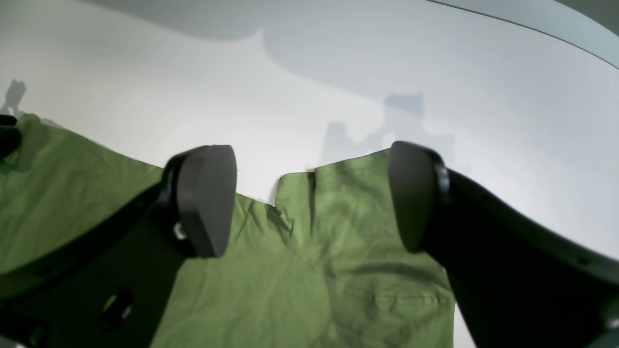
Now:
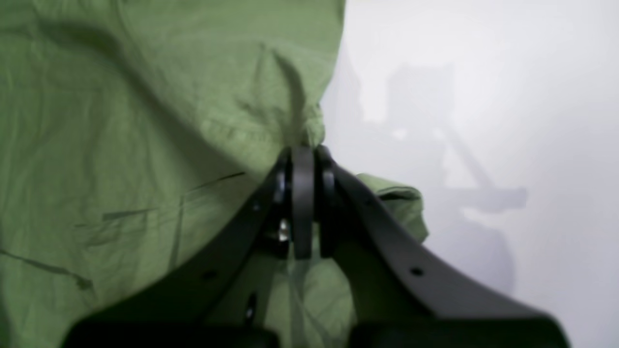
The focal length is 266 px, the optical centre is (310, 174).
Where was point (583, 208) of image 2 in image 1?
out of view
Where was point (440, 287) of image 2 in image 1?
on the gripper
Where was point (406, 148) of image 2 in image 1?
out of view
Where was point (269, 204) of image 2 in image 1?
on the gripper
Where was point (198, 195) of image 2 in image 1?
out of view
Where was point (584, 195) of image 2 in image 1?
out of view
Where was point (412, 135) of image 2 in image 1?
out of view
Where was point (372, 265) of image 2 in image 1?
on the gripper
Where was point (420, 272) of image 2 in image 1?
on the gripper
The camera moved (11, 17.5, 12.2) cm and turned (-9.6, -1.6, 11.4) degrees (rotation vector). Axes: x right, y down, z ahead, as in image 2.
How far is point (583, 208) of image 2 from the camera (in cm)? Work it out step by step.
Same point in image 1: out of view, so can't triangulate
Depth ≈ 20.0 cm
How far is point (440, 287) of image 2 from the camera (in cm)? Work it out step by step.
Same point in image 1: it moves with the camera, so can't triangulate
Depth ≈ 5.2 cm
